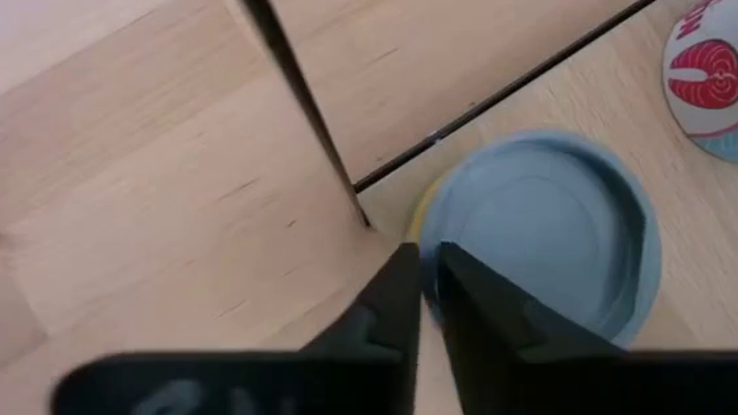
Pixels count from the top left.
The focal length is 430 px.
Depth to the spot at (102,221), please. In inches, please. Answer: 6.6 in.
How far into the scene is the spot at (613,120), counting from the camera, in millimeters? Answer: 137 mm.
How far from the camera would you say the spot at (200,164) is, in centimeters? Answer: 17.1 cm.
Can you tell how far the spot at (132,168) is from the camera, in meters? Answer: 0.169 m.
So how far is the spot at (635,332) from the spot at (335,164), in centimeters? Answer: 11.8 cm.
